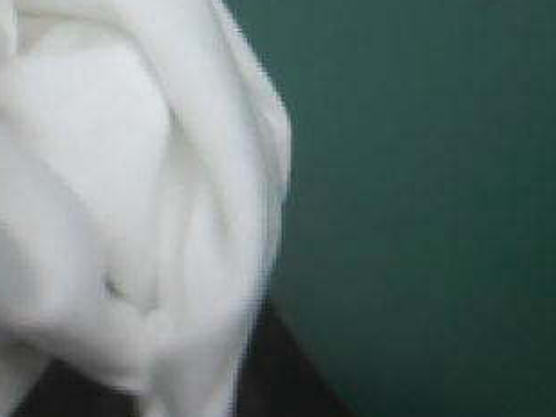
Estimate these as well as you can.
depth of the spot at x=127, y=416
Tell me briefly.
In this image, the depth of the spot at x=127, y=416 is roughly 8.9cm.
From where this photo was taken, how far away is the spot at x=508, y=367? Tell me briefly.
The camera sees the spot at x=508, y=367 at a depth of 15.9cm.
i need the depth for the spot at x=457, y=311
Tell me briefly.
The spot at x=457, y=311 is at a depth of 15.7cm.
